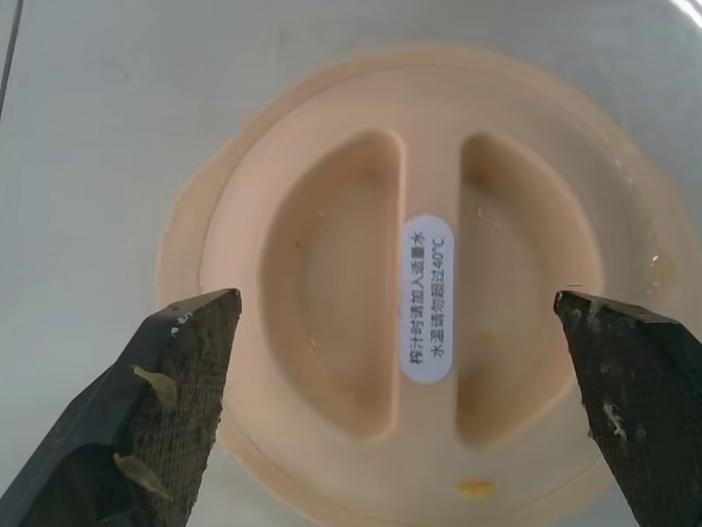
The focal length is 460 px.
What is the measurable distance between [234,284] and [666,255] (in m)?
0.107

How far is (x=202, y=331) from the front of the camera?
0.079 m

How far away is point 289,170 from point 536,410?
0.082m

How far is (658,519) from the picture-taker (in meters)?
0.068

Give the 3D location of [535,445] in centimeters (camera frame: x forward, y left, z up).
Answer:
(10.2, -4.1, -4.1)

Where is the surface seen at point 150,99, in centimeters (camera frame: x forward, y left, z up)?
(14.6, 6.4, 5.2)

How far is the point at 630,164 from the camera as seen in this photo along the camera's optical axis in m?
0.117

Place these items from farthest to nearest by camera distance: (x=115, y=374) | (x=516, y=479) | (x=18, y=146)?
(x=18, y=146) > (x=516, y=479) > (x=115, y=374)

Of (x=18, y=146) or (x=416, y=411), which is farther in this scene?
(x=18, y=146)

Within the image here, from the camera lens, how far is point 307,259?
119 millimetres

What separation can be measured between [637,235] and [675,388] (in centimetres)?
6.0

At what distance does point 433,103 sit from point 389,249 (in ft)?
0.125

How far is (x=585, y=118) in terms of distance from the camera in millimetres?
118

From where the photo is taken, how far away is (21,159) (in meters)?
0.147

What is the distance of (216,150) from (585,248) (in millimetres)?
107

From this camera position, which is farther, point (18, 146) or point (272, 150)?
point (18, 146)

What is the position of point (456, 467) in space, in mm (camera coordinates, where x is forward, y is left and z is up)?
(102, -24, -46)

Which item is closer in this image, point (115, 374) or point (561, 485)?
point (115, 374)

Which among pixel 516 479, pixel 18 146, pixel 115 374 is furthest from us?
pixel 18 146

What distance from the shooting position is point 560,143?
11.5 centimetres

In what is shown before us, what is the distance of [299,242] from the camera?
11.8cm

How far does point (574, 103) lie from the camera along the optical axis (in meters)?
0.119

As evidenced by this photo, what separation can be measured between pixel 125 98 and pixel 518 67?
11.8cm
